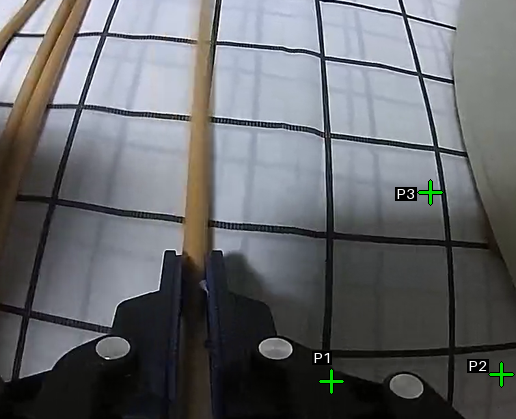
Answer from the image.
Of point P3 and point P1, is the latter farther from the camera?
Nope
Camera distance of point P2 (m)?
0.131 m
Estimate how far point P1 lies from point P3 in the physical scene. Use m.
0.103 m
